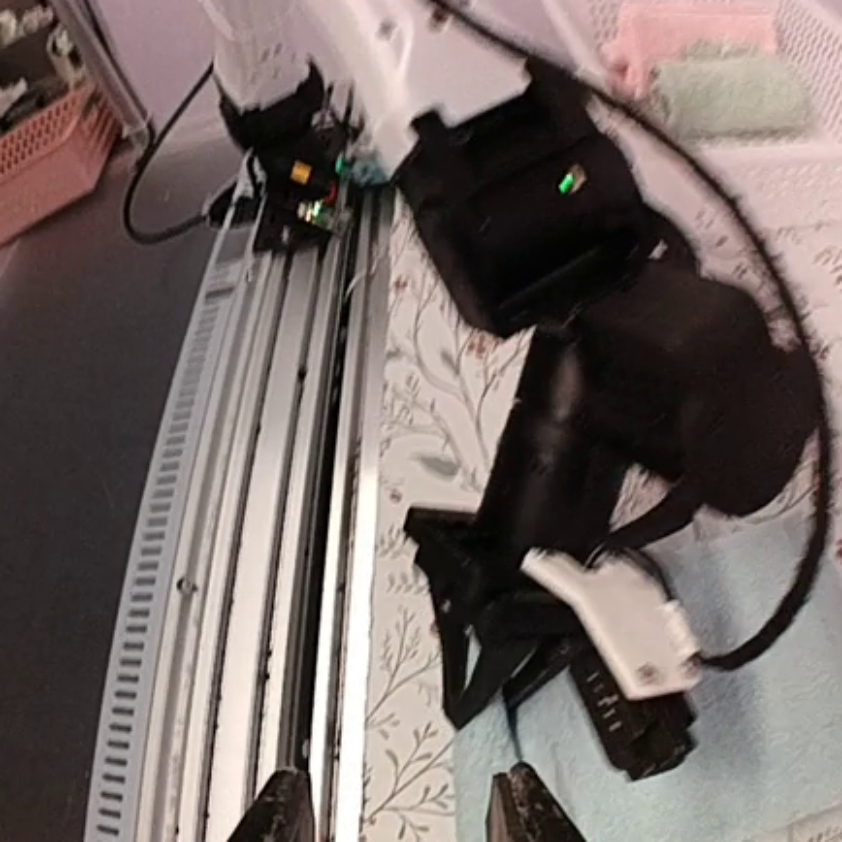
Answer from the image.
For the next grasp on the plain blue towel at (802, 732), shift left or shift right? Right.
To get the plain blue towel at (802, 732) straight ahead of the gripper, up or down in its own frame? Down.
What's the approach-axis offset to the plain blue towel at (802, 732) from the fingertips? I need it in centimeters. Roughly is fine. ~12cm.
